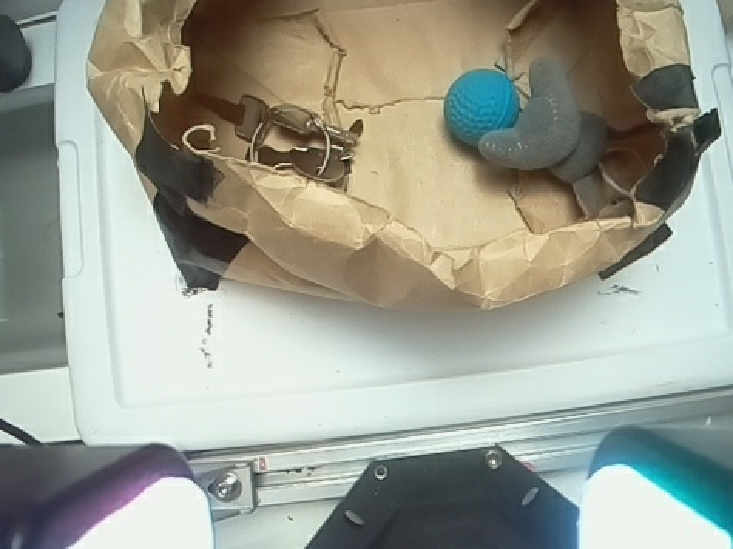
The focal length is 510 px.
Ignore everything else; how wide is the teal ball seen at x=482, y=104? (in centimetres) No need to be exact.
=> 4 cm
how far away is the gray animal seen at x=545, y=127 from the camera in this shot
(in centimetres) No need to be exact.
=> 26 cm
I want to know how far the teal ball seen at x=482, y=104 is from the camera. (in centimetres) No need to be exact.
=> 27 cm
